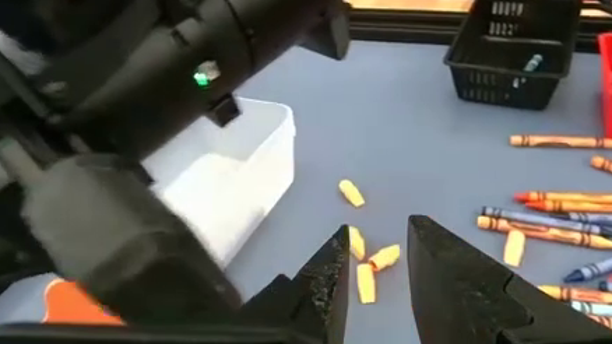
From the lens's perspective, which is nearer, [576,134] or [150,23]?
[150,23]

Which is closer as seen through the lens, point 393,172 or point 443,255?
point 443,255

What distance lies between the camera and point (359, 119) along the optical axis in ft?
1.520

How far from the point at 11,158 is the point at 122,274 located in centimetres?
5.7

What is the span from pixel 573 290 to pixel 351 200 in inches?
6.59

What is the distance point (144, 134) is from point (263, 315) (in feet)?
0.315

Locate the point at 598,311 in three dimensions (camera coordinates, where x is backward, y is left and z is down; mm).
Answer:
(-262, -174, 83)

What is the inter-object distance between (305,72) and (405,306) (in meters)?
0.347

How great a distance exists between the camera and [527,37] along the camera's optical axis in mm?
516

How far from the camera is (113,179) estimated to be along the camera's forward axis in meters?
0.096

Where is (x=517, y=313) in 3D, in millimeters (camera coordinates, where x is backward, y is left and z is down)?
(-61, -29, 19)

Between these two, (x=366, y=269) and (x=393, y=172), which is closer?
(x=366, y=269)

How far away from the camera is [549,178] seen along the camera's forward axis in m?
0.360

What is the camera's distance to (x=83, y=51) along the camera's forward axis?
0.400 ft

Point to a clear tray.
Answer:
[231, 175]

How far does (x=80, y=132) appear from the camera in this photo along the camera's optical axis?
129mm

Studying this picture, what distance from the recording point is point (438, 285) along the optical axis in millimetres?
80

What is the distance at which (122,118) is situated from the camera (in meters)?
0.134
